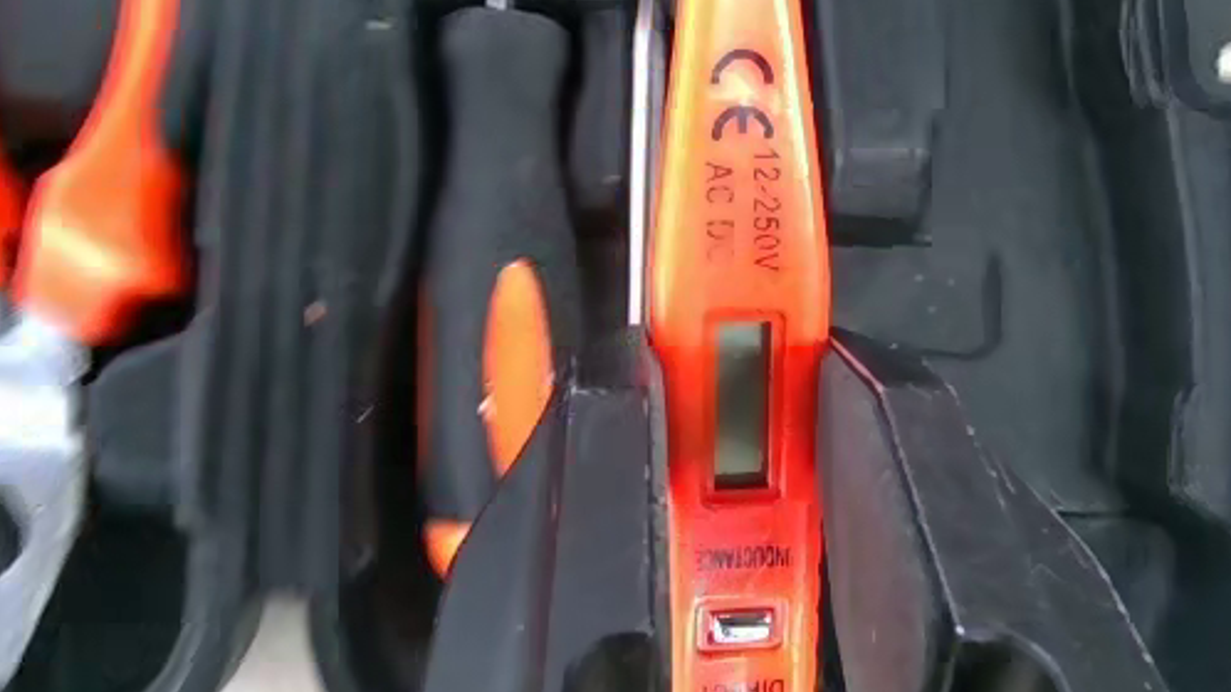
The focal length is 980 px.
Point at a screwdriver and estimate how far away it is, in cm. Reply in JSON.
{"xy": [740, 263], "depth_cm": 9.3}
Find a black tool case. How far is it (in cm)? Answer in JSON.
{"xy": [1064, 206], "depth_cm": 15.7}
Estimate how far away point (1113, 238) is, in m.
0.155
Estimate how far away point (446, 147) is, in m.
0.137
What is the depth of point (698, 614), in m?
0.099
